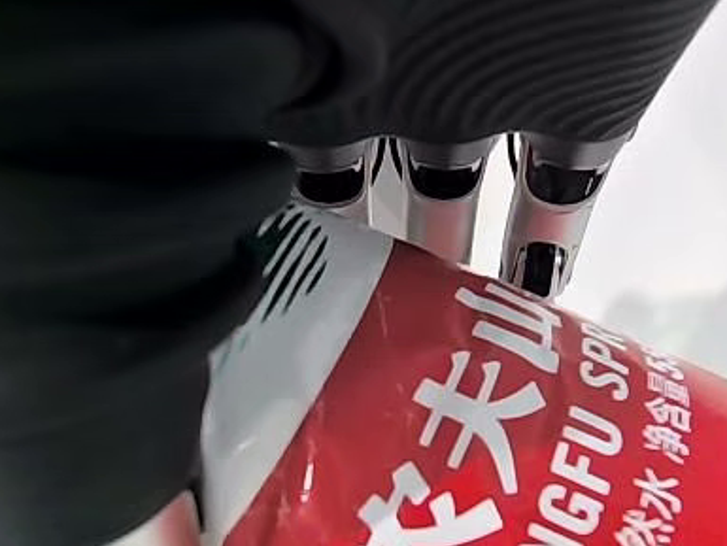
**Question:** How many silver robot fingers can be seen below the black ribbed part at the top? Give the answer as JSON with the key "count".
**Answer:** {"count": 3}

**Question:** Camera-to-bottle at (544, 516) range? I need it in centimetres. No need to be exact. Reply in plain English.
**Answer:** From the viewpoint of this photo, the bottle at (544, 516) is 8 cm away.

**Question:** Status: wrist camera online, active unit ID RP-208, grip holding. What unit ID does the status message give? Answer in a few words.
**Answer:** RP-208

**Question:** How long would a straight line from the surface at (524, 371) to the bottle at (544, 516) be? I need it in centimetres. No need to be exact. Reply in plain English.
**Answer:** As the crow flies, the surface at (524, 371) to the bottle at (544, 516) is 2 cm.

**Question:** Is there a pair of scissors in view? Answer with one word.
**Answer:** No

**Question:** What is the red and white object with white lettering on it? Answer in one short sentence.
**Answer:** It is a bottle of Nongfu Spring water.

